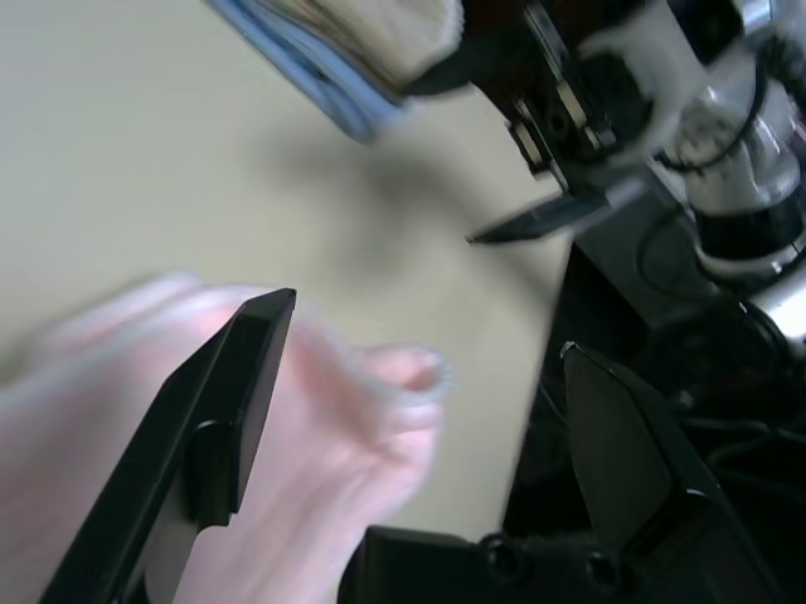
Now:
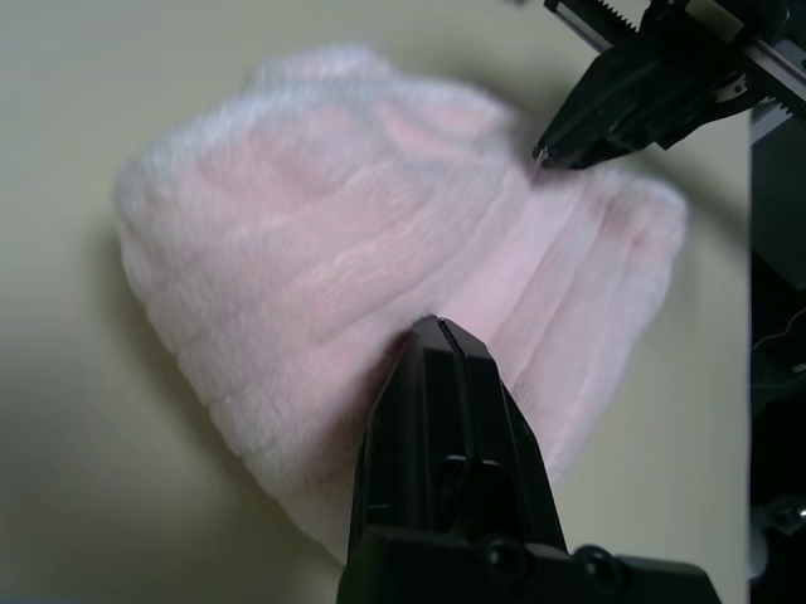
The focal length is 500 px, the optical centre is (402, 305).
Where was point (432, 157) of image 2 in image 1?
hidden
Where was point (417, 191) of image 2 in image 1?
hidden
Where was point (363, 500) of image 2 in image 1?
on the gripper
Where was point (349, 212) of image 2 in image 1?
hidden
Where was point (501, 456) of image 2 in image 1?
on the gripper
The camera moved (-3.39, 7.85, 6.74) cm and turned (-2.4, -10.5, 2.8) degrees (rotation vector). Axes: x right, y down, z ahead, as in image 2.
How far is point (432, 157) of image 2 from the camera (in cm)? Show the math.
Same point in image 1: hidden, so can't triangulate
Depth ~ 16.1 cm
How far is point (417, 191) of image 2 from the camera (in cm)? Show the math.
Same point in image 1: hidden, so can't triangulate
Depth ~ 15.0 cm
